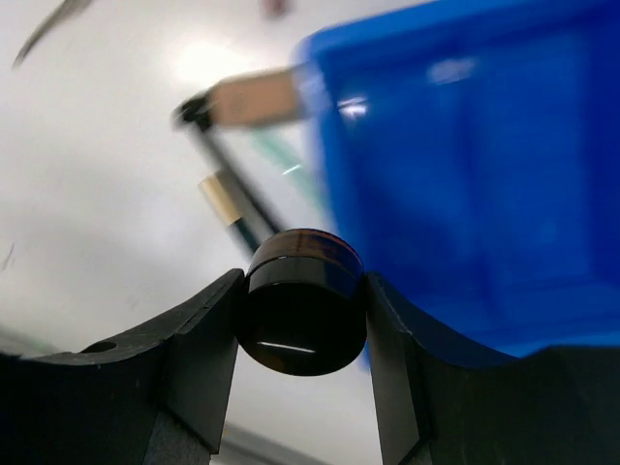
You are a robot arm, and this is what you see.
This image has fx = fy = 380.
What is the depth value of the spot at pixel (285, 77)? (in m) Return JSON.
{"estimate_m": 0.242}
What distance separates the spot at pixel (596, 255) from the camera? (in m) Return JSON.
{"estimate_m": 0.266}
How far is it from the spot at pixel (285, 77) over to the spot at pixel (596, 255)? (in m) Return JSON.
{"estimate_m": 0.247}
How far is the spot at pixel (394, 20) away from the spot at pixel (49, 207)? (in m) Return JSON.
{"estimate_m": 0.307}
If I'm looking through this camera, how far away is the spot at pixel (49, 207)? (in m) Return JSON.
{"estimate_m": 0.317}
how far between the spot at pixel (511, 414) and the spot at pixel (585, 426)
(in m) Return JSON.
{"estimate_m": 0.006}
